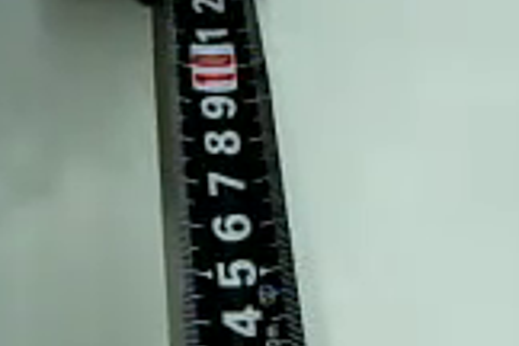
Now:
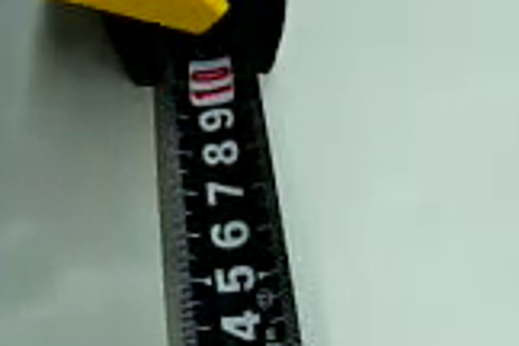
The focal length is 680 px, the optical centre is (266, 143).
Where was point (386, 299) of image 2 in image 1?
[379, 223]
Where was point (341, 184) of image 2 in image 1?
[336, 112]
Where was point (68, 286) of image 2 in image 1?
[70, 211]
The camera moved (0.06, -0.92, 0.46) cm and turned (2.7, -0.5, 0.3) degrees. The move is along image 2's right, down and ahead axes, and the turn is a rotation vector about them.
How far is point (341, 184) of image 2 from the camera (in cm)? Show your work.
Match in image 1: (336, 112)
Lens distortion: small
With the camera's turn undone = (336, 112) rotated by (-2.7, 0.5, -0.3) degrees = (342, 144)
Disparity in y = 144 − 184 = -40 px
Pixels from centre = 144 − 143 = 1 px
Depth = (focal length × move down − pixels from centre × move ahead) / disparity = (680 × (-0.92) − 1 × 0.46) / (-40) = (-625.6 − 0.46) / (-40) = -626.06 / (-40) = 15.7 cm
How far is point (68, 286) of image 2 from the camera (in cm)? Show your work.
Match in image 1: (70, 211)
Lens distortion: too large to triangulate
Depth by eye ≈ 14.7 cm
